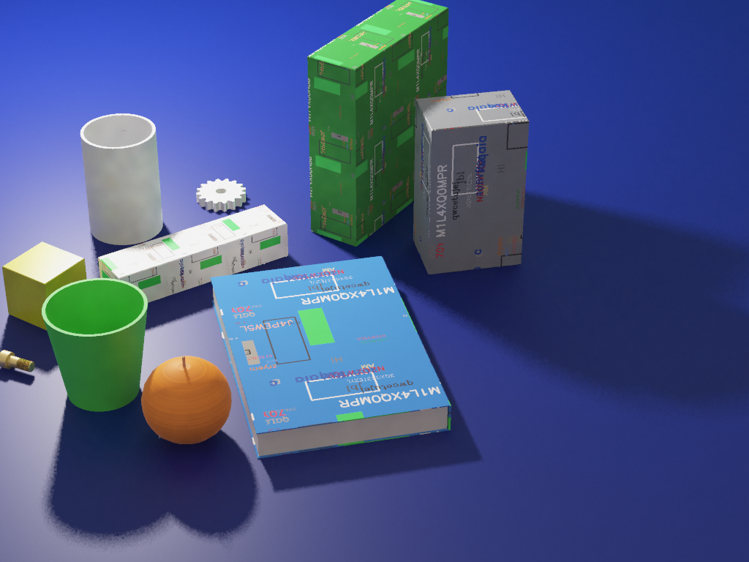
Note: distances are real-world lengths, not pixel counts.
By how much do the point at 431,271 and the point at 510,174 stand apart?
0.411ft

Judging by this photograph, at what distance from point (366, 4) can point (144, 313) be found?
871 mm

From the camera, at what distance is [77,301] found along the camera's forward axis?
1478 millimetres

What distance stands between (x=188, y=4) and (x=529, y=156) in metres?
0.579

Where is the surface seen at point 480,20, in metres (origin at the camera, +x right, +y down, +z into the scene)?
(0.134, -0.332, 2.152)

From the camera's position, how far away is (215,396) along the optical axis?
1394mm

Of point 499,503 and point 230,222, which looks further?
point 230,222

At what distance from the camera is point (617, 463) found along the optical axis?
140.5 centimetres

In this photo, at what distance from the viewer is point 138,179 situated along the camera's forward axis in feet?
5.447

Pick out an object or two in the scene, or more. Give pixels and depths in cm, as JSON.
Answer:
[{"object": "box", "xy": [371, 115], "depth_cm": 163.6}, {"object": "cube", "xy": [39, 279], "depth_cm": 154.1}]

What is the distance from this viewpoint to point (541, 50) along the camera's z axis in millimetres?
2076

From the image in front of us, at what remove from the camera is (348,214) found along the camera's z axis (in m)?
1.676

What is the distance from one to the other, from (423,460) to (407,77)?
440 mm

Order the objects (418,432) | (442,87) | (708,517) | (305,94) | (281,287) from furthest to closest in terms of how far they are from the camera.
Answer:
(305,94)
(442,87)
(281,287)
(418,432)
(708,517)

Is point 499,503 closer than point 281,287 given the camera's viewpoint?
Yes

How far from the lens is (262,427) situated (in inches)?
55.18

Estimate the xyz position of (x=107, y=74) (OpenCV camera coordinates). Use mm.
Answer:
(-318, -247, 2019)

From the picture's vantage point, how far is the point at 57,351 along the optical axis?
4.708ft
